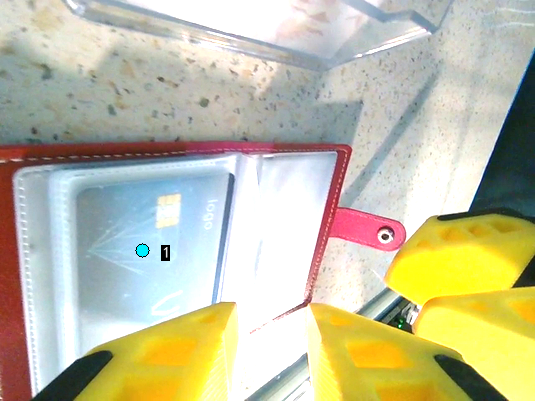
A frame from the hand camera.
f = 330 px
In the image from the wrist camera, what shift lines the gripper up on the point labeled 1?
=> left by 4.0 cm and up by 1.4 cm
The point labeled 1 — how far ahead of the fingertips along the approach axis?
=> approx. 1.3 cm
